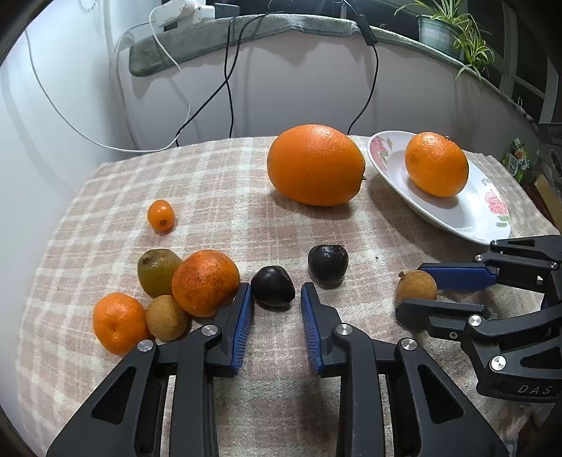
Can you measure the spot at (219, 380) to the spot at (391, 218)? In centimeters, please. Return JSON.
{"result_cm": 17.4}
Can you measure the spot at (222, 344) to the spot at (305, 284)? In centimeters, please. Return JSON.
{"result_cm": 5.9}
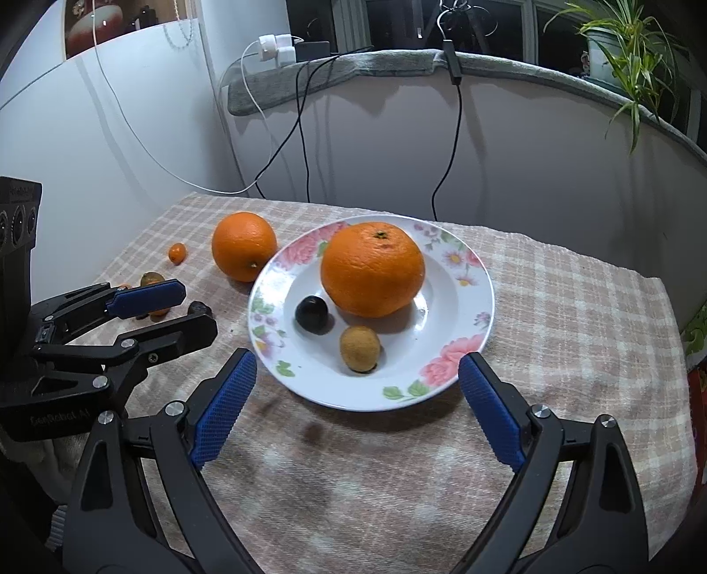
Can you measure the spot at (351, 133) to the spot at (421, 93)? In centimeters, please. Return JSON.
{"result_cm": 14.2}
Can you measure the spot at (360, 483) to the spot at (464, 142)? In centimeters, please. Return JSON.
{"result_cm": 42.3}
